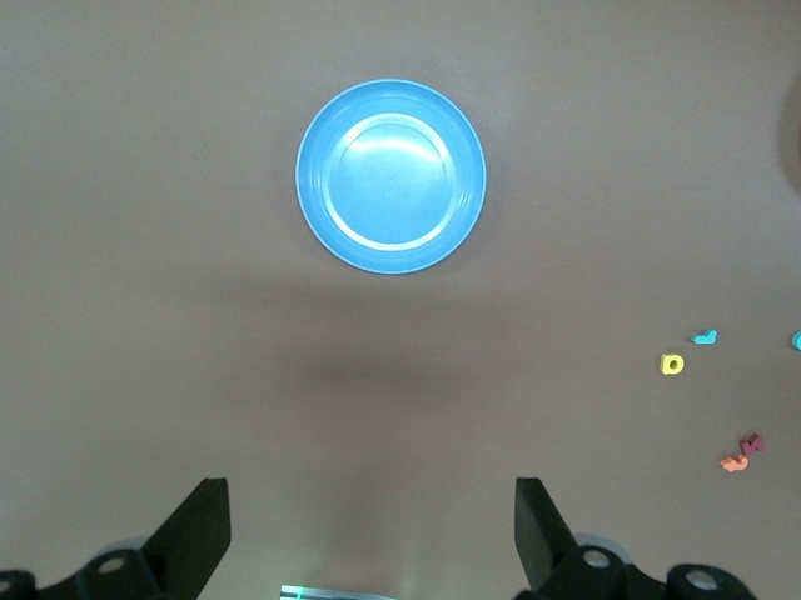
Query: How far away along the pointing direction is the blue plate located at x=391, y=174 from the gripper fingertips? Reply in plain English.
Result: For the fingertips to be even with the blue plate located at x=391, y=174, the arm must advance 14.7 inches.
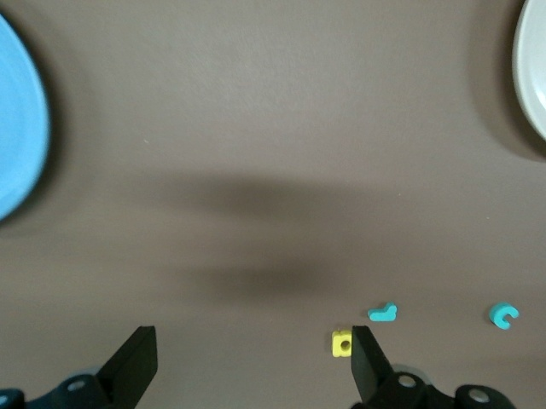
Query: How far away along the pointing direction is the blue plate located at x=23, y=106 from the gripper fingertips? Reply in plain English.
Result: For the fingertips to be even with the blue plate located at x=23, y=106, the arm must advance 3.9 inches.
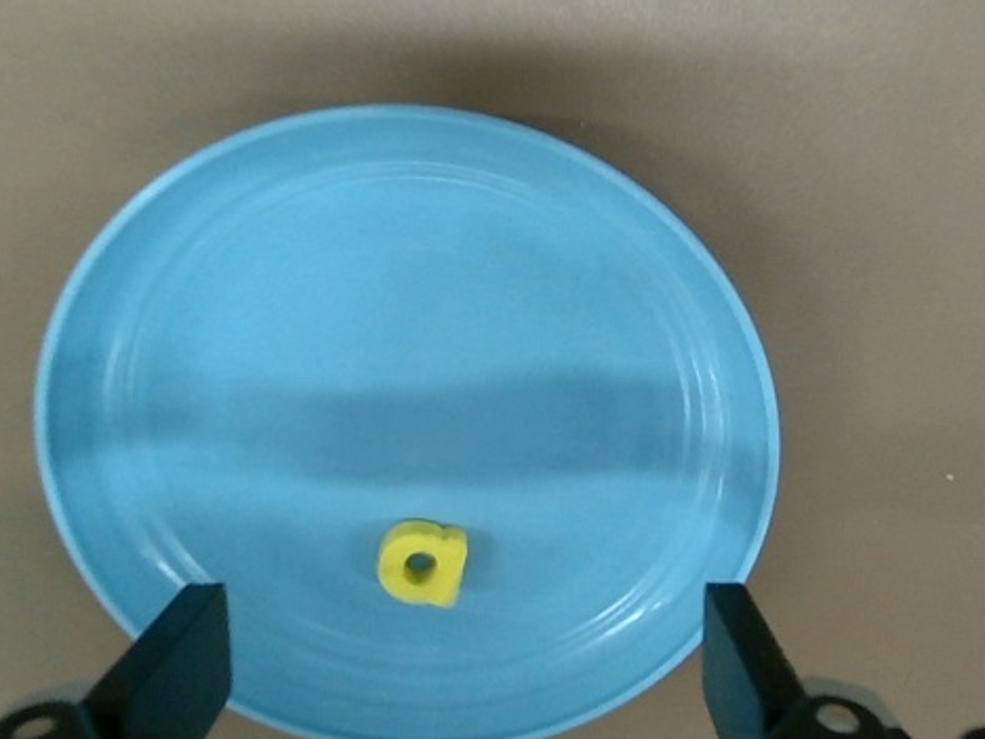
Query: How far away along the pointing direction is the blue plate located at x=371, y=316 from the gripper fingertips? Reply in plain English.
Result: For the fingertips to be even with the blue plate located at x=371, y=316, the arm must advance 2.6 inches.
